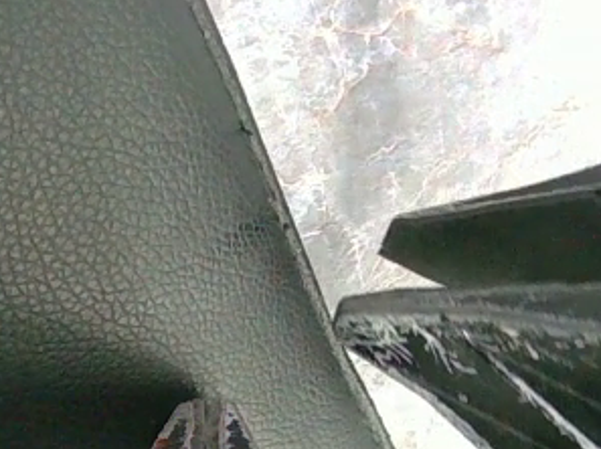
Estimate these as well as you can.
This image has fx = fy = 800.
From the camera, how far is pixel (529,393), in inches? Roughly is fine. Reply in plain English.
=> From the lens, pixel (529,393) is about 7 inches away.
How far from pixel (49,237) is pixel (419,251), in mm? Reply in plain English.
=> From pixel (419,251) to pixel (49,237) it is 119 millimeters.
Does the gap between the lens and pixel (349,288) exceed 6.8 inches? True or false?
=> True.
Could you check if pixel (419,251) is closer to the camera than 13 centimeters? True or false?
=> False.
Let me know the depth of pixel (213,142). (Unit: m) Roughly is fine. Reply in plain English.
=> Along the camera's viewing axis, pixel (213,142) is 0.14 meters out.
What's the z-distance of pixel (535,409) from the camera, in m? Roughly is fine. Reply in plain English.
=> The depth of pixel (535,409) is 0.17 meters.
